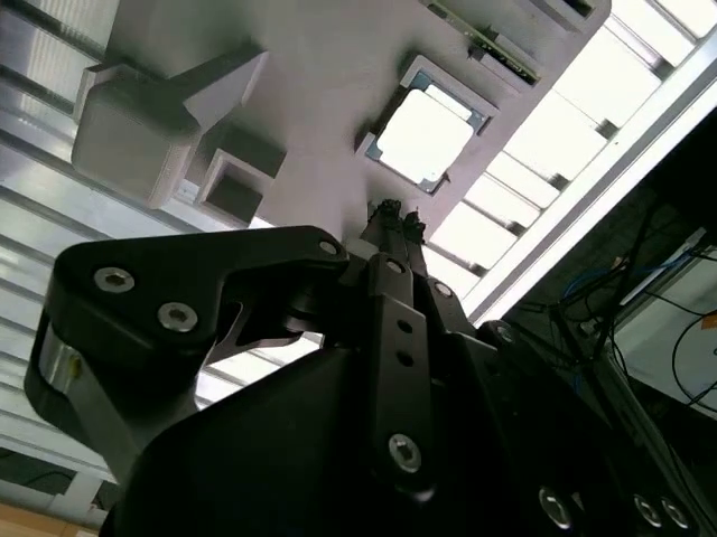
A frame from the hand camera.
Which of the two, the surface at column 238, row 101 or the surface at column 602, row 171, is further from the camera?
the surface at column 602, row 171
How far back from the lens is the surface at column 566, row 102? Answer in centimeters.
25.8 centimeters
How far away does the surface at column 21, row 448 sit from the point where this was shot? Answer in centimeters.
44.6 centimeters
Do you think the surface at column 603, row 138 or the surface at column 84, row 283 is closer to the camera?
the surface at column 84, row 283
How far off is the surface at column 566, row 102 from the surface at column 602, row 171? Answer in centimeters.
5.4 centimeters
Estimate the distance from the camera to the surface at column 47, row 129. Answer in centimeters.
27.2 centimeters
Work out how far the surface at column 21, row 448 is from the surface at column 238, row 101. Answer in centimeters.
44.0 centimeters
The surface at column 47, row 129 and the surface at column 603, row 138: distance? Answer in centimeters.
34.1 centimeters
